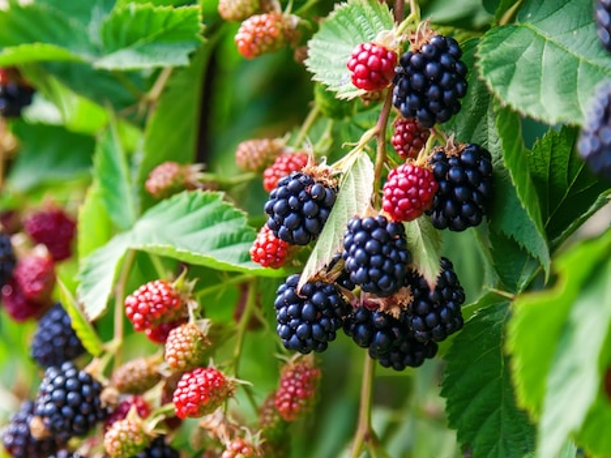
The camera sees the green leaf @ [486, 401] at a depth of 39.6 centimetres.
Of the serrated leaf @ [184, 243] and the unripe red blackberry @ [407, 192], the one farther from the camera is the serrated leaf.
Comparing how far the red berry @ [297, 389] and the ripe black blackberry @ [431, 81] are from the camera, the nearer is the ripe black blackberry.
